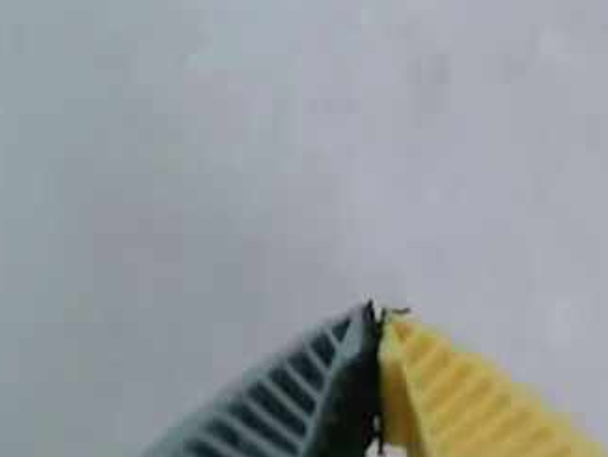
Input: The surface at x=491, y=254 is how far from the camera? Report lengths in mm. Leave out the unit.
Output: 211
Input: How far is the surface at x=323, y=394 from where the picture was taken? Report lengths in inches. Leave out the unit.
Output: 4.3
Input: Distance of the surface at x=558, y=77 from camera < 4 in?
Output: nope
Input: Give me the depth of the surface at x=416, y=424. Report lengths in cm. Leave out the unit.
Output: 10.7
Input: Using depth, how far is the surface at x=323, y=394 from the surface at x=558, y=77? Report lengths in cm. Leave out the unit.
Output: 13.2
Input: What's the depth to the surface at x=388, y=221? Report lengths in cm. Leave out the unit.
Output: 22.5
